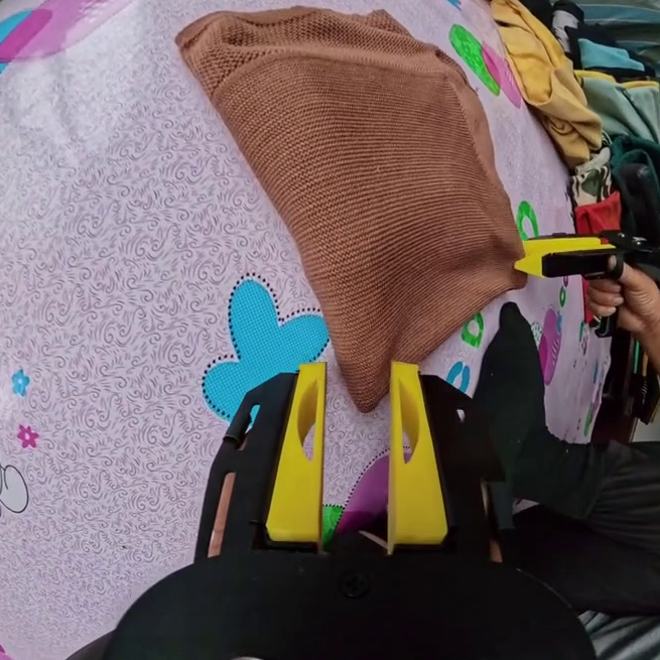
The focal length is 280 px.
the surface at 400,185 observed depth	6.2 inches
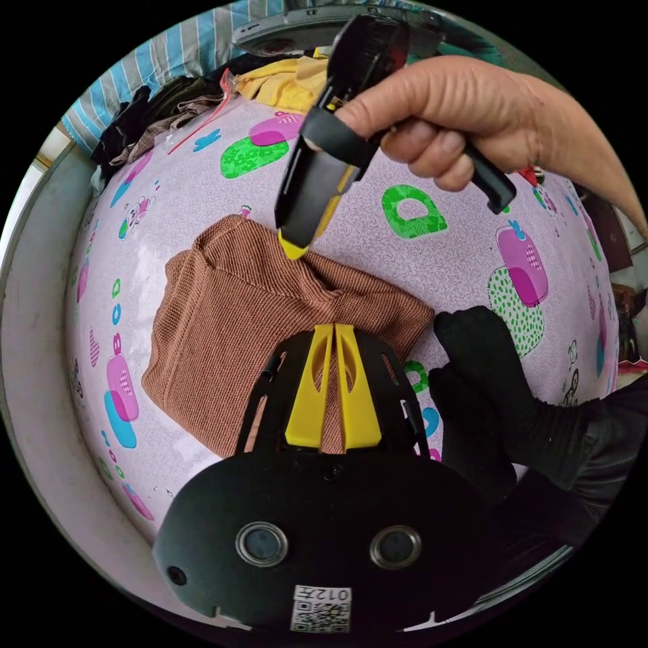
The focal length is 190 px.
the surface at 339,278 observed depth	6.8 inches
